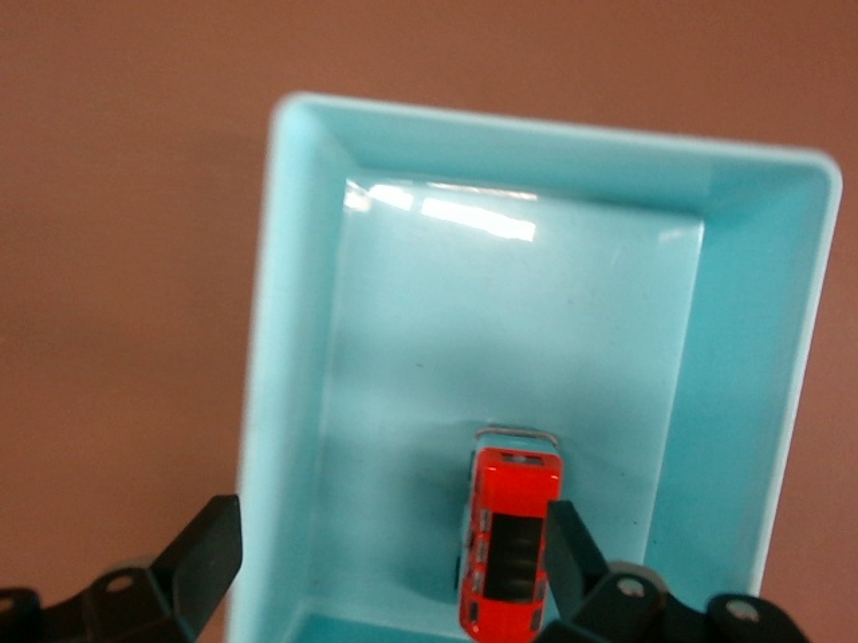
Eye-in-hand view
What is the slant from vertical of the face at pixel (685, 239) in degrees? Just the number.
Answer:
89
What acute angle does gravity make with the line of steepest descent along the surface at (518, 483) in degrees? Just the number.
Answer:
76
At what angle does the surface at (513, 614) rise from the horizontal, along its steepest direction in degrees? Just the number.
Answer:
7
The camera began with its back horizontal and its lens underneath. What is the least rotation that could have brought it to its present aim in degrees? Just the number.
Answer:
6
